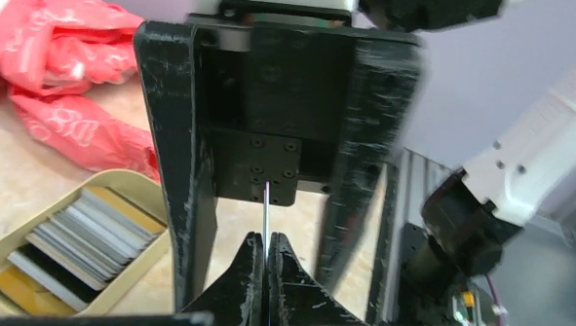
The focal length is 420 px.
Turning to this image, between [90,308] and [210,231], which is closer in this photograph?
[210,231]

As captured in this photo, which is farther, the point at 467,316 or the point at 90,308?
the point at 467,316

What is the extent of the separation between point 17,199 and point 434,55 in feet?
2.021

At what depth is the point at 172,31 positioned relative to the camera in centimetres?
14.2

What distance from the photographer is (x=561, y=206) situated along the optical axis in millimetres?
745

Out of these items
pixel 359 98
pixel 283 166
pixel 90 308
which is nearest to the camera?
pixel 359 98

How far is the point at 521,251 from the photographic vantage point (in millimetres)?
649

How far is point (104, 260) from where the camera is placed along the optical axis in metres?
0.358

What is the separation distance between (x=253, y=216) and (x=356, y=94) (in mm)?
394

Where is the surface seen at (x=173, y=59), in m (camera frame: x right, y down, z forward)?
(-0.038, -0.034, 0.141)

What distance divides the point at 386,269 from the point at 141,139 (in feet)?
1.077

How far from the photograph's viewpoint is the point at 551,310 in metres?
0.560

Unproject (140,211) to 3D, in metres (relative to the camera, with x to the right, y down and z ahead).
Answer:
(-0.151, 0.050, 0.421)

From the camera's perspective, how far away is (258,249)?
12.3 cm

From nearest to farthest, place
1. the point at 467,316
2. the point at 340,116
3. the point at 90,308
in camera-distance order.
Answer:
the point at 340,116
the point at 90,308
the point at 467,316

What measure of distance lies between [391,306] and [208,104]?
0.390 meters

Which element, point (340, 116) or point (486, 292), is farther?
point (486, 292)

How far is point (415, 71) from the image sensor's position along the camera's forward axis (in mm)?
134

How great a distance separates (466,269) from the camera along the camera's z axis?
0.435 m

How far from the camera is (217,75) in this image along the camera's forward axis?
6.12 inches

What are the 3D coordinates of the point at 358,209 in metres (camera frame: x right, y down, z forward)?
(0.025, 0.017, 0.154)

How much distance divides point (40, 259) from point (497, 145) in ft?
1.424

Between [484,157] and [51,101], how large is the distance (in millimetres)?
504
